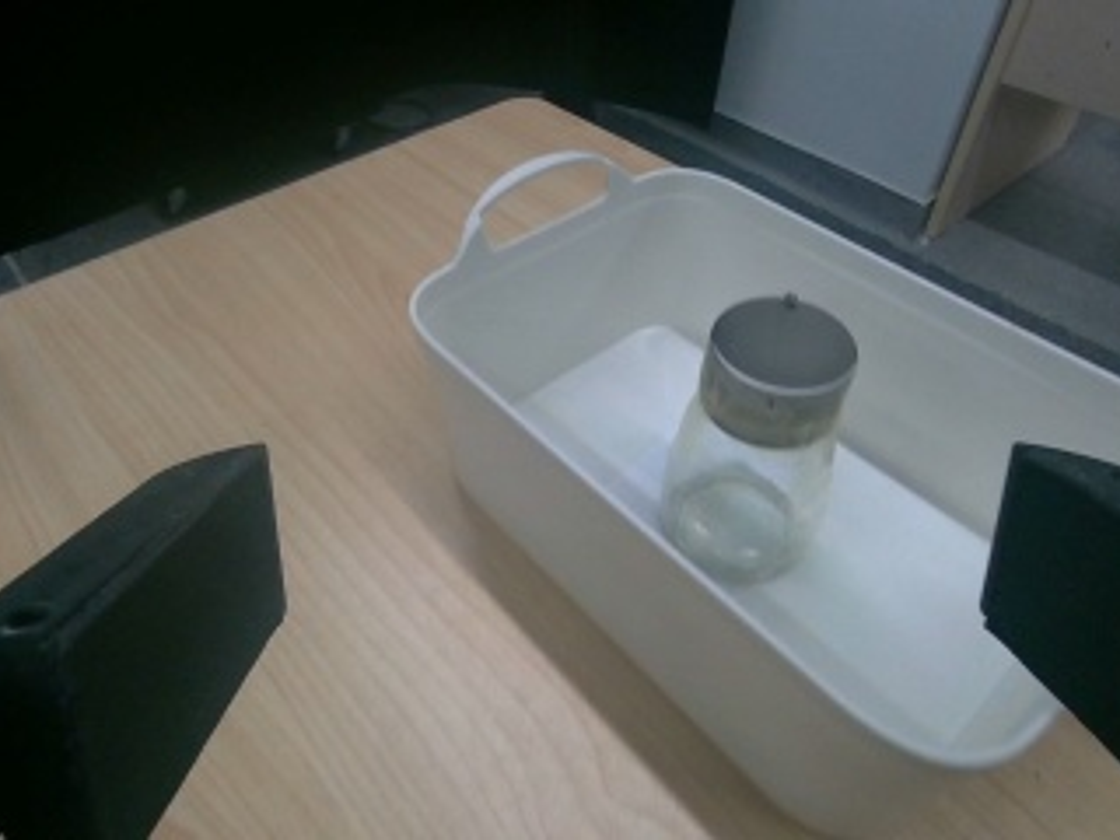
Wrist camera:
<question>I'm about to grab the shiny metal lid. How wide is it?</question>
<answer>2 inches.</answer>
<question>How far is the shiny metal lid from me, looking through this camera?</question>
<answer>10 inches.</answer>
<question>What's the range from the camera to the jar?</question>
<answer>11 inches.</answer>
